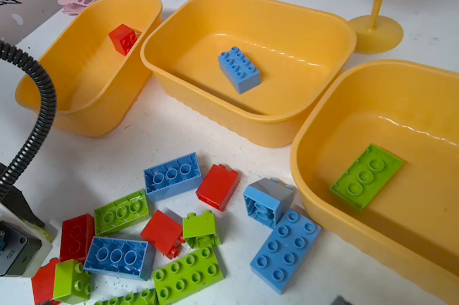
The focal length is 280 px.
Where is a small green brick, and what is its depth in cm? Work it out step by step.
Location: (376, 166)
Opposite edges: (345, 200), (388, 152)
Size in pixels = √((388 − 345)² + (200 − 152)²) = 64 px
Physical size ≈ 6.3 cm
Depth = focal length × physical size ÷ size in pixels = 280 × 6.3 ÷ 64 = 27.6 cm
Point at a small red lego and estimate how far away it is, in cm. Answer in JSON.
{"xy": [76, 228], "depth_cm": 31.1}
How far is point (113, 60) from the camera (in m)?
0.498
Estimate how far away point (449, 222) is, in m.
0.238
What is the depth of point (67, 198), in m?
0.364
